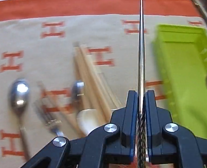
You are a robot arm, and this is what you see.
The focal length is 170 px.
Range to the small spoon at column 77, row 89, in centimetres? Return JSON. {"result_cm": 26.5}
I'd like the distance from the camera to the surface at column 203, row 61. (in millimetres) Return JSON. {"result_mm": 303}
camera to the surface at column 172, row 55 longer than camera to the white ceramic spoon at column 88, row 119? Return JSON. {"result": true}
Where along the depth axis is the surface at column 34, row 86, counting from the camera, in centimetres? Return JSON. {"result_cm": 26.9}
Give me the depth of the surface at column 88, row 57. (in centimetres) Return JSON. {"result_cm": 29.7}
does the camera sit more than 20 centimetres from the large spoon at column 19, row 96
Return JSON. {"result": true}
